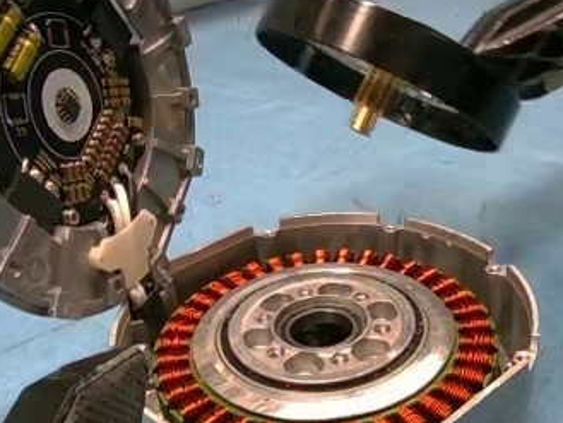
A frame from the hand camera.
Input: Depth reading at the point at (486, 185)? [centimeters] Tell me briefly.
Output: Looks like 25.6 cm.
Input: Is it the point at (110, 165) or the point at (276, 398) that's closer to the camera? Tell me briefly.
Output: The point at (276, 398) is the nearer one.
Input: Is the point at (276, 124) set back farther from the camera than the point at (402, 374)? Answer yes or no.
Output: yes
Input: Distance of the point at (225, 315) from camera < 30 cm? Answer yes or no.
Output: yes
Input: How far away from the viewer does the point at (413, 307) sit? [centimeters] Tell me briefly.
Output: The depth is 15.0 cm.
